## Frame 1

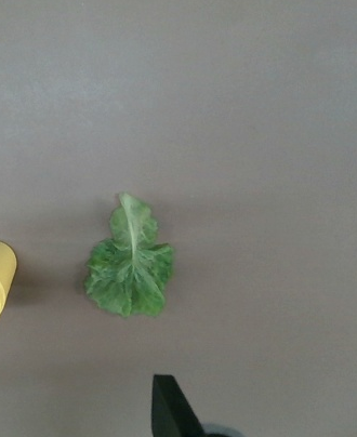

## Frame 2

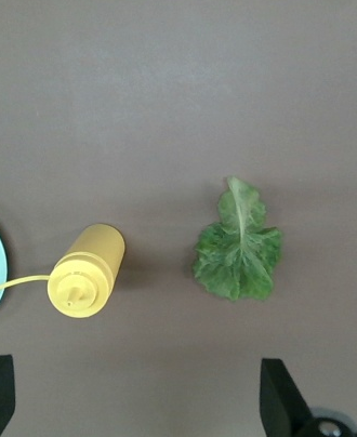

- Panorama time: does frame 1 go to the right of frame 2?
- yes
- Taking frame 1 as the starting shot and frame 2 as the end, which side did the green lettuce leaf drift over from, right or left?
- left
